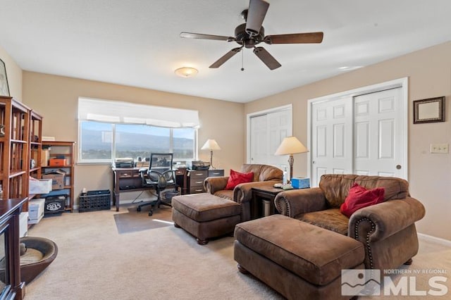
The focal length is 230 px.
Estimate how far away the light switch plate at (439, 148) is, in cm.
277.1
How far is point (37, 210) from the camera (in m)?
3.17
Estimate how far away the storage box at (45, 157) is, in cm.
371.3
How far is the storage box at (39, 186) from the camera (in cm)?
320.7
